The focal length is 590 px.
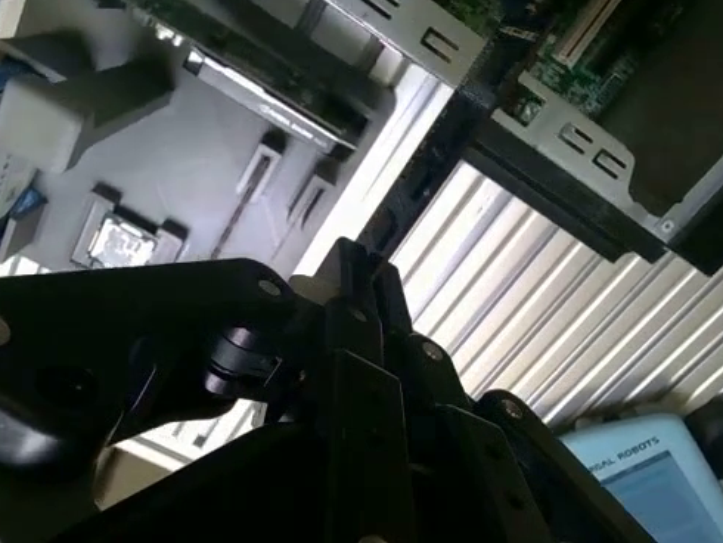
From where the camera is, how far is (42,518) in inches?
2.42

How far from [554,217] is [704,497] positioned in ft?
1.09

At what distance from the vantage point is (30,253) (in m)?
0.38

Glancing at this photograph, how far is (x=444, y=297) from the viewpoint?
40.6 cm

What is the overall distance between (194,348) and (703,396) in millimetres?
456

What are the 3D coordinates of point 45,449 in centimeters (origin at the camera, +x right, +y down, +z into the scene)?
(-3.5, 2.0, 6.3)

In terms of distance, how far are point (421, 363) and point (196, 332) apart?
45 mm

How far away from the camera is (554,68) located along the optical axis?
1.091 ft

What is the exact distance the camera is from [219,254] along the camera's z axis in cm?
38.2

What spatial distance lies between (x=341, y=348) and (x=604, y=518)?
0.05m

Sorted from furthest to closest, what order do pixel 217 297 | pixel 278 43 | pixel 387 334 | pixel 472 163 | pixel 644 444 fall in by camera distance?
pixel 644 444 > pixel 278 43 > pixel 472 163 > pixel 387 334 > pixel 217 297

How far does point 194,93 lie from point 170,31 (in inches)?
3.24

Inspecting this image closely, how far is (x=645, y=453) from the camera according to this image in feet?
1.39

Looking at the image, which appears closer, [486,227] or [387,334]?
[387,334]

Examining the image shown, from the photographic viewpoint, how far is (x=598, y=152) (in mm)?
192

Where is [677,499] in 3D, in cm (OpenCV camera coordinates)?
(24.1, 17.4, 44.2)

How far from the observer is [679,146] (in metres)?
0.24

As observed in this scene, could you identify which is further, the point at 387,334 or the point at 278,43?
the point at 278,43

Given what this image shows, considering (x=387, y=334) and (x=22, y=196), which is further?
(x=22, y=196)

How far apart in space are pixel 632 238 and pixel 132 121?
0.23 metres

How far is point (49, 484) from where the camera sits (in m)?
0.07

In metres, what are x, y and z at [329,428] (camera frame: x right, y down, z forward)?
(-0.004, 0.021, 0.078)

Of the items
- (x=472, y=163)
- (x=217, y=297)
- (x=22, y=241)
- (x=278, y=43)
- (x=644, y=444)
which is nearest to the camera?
(x=217, y=297)
